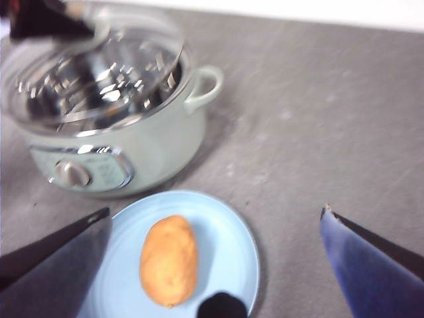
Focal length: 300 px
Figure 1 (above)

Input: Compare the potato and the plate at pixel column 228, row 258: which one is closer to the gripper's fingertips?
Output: potato
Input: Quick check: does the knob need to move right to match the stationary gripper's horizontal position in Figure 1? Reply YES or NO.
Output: YES
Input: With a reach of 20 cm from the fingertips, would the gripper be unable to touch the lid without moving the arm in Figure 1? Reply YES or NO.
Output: YES
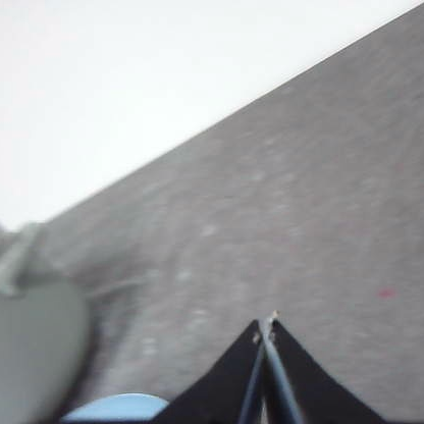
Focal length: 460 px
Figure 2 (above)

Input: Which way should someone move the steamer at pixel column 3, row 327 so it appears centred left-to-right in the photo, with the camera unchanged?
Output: right
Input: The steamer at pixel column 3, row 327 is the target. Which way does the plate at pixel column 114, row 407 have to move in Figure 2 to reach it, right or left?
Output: left
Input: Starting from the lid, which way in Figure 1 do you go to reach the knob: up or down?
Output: down
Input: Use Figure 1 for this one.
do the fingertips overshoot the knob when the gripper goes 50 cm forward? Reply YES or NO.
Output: YES
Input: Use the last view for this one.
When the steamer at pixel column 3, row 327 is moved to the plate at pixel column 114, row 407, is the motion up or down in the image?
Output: down
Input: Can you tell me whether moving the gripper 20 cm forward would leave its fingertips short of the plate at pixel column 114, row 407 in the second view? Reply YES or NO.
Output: NO
